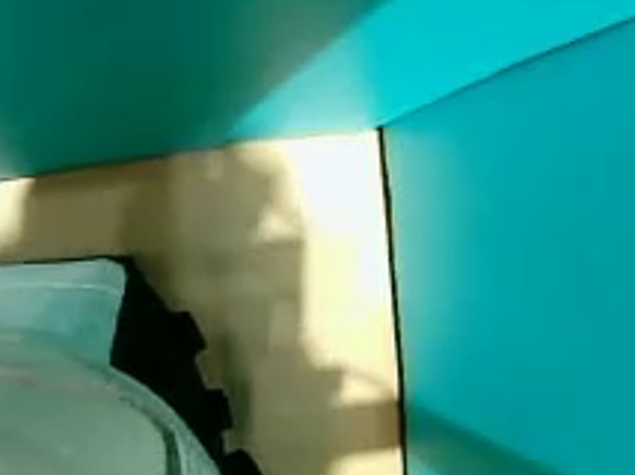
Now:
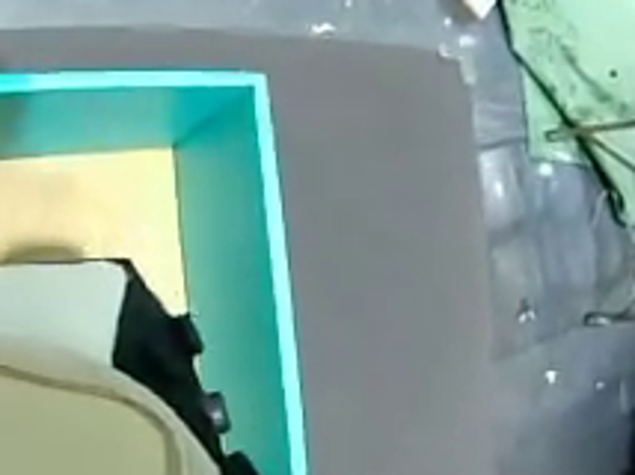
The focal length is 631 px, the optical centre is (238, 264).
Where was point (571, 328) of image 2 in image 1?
out of view
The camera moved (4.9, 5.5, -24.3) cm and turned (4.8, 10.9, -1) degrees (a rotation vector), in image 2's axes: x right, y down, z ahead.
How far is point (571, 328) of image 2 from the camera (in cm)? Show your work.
Match in image 1: out of view, so can't triangulate
Depth by eye ≈ 170.2 cm
